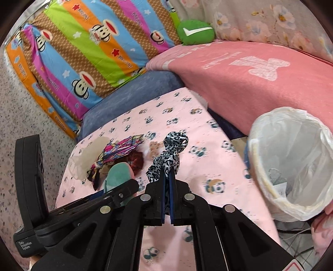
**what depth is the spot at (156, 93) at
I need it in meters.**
0.750 metres

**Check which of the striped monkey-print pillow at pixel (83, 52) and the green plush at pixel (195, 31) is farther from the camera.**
the green plush

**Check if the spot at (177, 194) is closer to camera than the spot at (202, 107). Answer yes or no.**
yes

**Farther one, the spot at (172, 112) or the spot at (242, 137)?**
the spot at (242, 137)

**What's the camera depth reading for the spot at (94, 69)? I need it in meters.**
0.764 metres

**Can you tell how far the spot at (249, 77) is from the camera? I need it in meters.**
0.318 metres

